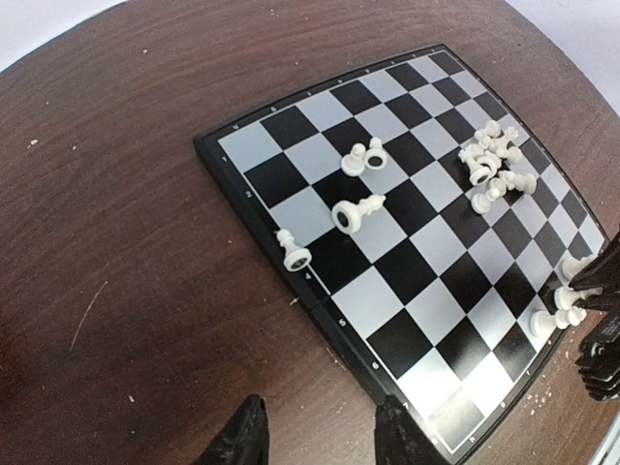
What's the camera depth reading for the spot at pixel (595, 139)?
About 32.0 cm
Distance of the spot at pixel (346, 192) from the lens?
About 21.0 cm
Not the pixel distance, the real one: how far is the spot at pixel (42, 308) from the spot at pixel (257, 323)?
About 15.8 cm
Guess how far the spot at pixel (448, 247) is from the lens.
About 20.7 cm
